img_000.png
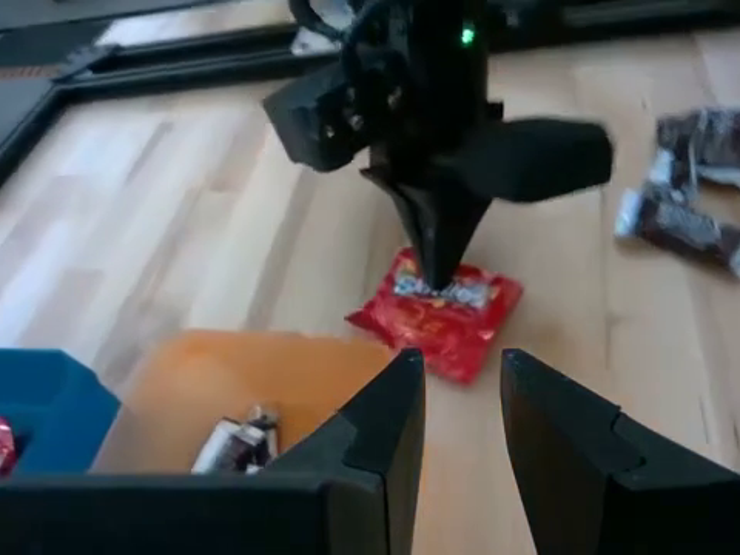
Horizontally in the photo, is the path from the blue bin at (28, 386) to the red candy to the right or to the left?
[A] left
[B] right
B
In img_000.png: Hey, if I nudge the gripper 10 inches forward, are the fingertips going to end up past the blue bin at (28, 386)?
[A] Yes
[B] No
A
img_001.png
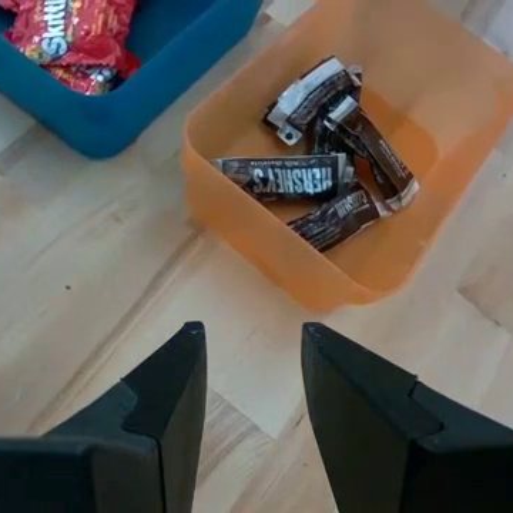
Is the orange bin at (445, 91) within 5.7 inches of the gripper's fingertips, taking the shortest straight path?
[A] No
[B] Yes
A
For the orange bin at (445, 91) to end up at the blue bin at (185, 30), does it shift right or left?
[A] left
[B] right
A
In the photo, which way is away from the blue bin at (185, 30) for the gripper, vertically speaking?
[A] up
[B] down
B
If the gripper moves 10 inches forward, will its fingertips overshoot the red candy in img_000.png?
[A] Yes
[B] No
A
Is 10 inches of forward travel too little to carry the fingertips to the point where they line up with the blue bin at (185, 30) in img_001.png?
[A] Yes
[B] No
B
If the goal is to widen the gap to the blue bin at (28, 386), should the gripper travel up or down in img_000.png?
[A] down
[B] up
B
